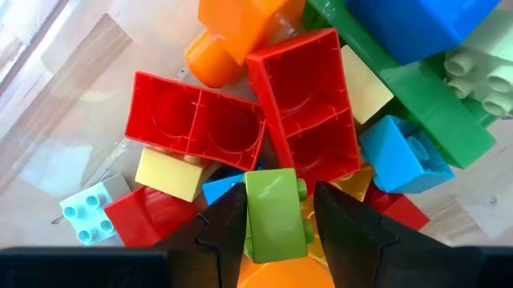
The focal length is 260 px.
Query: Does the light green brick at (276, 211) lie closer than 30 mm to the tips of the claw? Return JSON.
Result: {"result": true}
